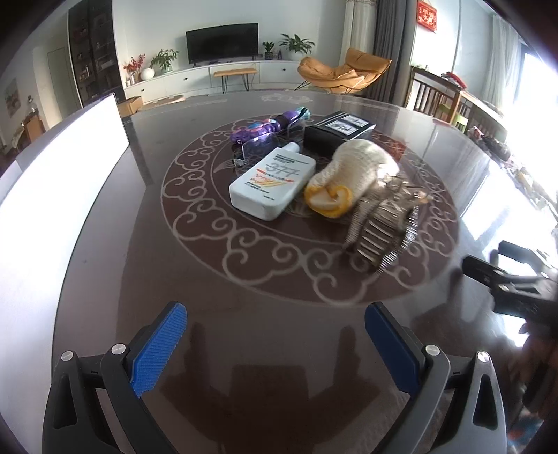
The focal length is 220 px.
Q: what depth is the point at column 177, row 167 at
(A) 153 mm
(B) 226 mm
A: (B) 226 mm
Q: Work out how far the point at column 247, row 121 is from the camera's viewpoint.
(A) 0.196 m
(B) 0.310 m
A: (B) 0.310 m
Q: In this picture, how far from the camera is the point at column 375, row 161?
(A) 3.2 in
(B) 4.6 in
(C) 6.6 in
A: (C) 6.6 in
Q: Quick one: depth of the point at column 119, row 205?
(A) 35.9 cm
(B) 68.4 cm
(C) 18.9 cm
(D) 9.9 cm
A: (C) 18.9 cm
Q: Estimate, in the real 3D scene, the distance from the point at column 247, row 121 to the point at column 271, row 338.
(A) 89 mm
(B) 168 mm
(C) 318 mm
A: (C) 318 mm
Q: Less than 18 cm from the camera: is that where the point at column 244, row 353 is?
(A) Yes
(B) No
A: (A) Yes
